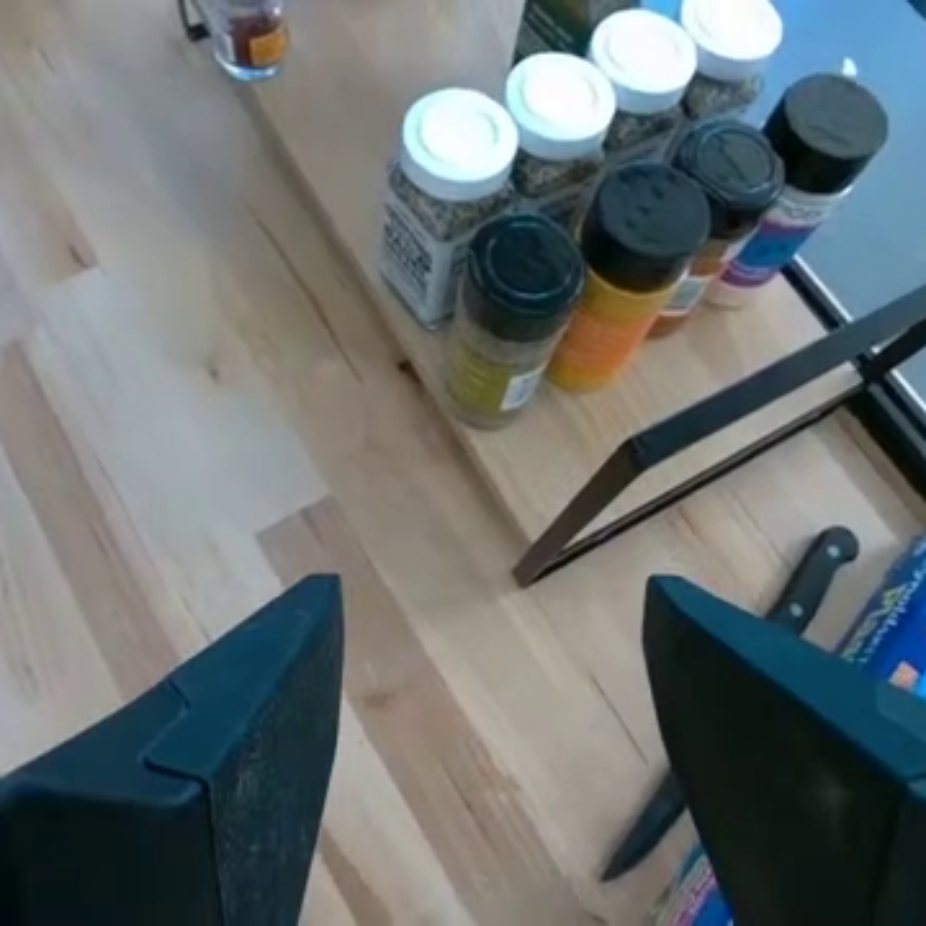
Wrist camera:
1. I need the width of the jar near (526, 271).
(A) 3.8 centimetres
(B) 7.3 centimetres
(A)
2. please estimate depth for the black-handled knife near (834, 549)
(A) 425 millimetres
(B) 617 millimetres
(A)
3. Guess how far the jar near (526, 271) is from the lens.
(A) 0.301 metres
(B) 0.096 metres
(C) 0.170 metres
(A)
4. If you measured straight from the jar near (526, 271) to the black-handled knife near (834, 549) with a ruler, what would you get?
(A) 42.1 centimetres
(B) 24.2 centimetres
(B)
